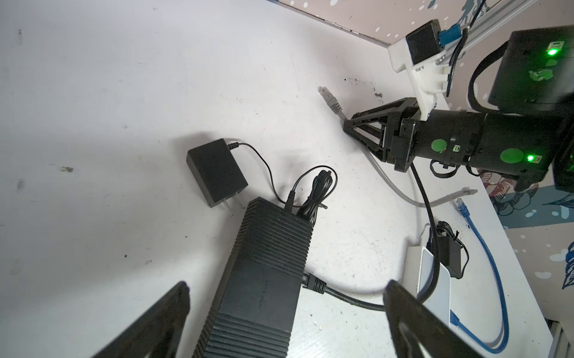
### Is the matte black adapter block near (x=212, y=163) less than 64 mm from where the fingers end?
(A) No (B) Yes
(A)

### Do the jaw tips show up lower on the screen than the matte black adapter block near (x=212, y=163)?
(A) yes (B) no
(A)

